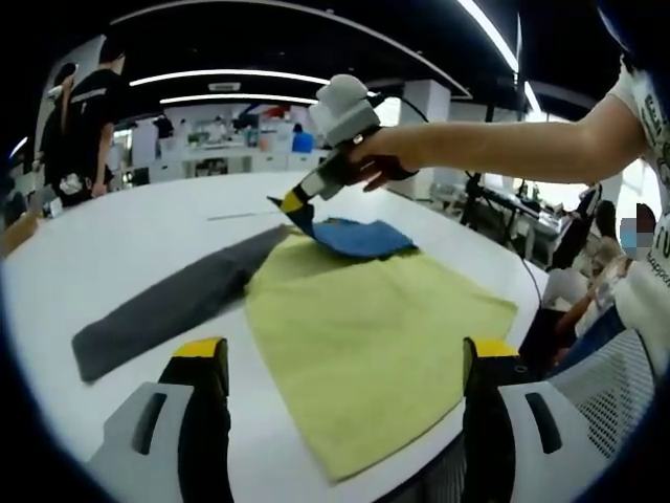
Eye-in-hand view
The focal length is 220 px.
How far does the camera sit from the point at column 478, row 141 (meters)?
0.166
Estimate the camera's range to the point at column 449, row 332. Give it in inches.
9.9
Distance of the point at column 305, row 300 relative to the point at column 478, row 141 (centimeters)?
27.0
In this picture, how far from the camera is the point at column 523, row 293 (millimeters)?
346
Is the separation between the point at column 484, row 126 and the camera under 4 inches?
No
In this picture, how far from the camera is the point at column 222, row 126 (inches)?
175.9
